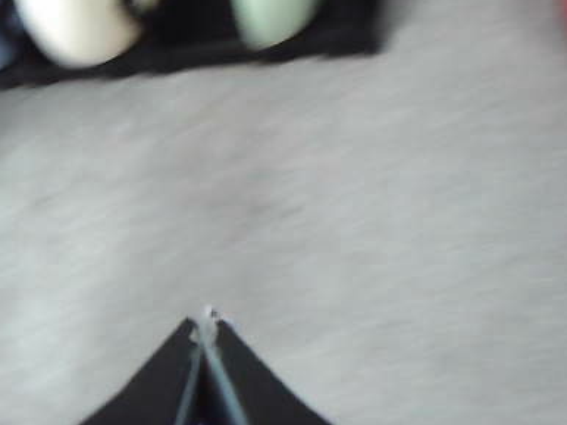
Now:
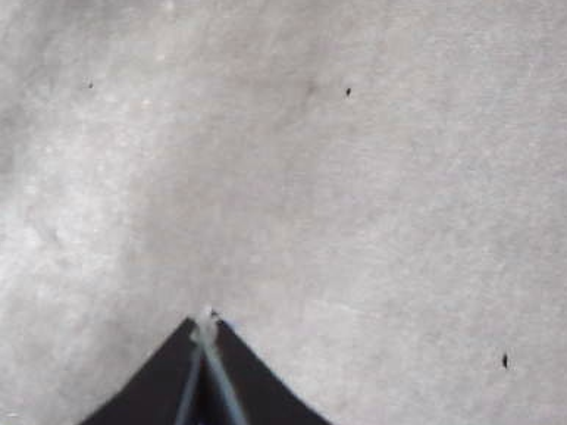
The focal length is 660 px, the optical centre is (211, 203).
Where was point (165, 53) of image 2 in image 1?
[120, 171]
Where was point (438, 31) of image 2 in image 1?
[371, 160]
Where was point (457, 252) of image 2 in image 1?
[398, 366]
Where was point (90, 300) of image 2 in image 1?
[42, 416]
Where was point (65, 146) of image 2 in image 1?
[20, 258]
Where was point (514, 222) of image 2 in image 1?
[447, 338]
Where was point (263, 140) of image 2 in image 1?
[215, 256]
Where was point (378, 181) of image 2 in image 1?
[323, 297]
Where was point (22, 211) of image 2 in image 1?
out of view
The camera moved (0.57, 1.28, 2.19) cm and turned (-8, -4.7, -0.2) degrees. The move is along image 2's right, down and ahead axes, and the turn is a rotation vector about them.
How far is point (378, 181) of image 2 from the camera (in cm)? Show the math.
Same point in image 1: (323, 297)
Lens distortion: small
Corrected for the turn = (323, 297) rotated by (8, 4.7, 0.2) degrees = (378, 205)
Shift in y = 205 - 181 = 24 px
Pixels from centre = 205 - 203 = 2 px
Depth = (focal length * move down - pixels from centre * move ahead) / shift = (660 * 1.28 - 2 * 2.19) / 24 = (844.8 - 4.38) / 24 = 840.42 / 24 = 35.0 cm
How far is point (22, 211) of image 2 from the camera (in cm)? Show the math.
Same point in image 1: out of view, so can't triangulate
Estimated depth ~ 51.3 cm
